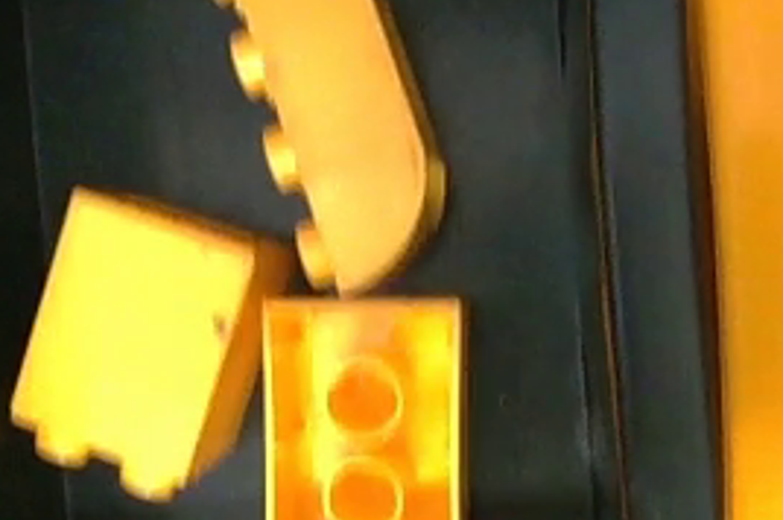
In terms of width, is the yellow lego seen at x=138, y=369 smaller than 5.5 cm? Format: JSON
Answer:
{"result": true}
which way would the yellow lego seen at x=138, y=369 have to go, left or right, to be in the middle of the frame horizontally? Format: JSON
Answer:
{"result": "right"}
